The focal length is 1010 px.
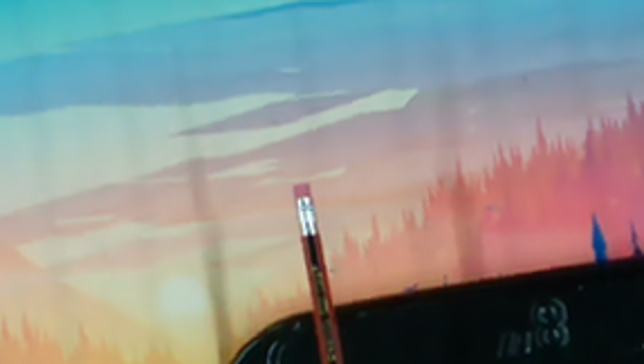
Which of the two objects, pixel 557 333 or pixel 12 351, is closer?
pixel 557 333

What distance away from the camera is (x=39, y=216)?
0.461m

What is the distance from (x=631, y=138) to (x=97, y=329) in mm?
248

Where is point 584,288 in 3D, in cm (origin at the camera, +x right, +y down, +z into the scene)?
(11.1, 4.5, 42.0)

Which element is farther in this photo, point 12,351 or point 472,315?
point 12,351

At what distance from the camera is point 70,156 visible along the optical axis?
460 mm

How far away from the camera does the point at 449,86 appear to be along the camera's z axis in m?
0.441

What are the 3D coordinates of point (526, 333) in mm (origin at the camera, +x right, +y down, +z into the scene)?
(86, 64, 421)

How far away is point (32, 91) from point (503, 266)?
0.727ft

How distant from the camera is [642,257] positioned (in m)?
0.421

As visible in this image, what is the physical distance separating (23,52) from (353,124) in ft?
0.490

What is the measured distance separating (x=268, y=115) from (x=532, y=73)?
117mm

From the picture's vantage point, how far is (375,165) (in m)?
0.443

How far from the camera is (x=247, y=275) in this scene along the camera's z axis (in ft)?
1.468

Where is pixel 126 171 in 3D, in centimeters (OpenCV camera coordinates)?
(-8.5, -0.4, 45.7)

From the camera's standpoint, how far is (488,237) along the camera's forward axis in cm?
43.5

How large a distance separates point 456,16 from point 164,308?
18.1cm

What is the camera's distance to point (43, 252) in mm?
459

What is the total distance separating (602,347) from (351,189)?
12.7cm

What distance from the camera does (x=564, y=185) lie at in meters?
0.432

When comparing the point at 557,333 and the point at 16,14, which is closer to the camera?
the point at 557,333
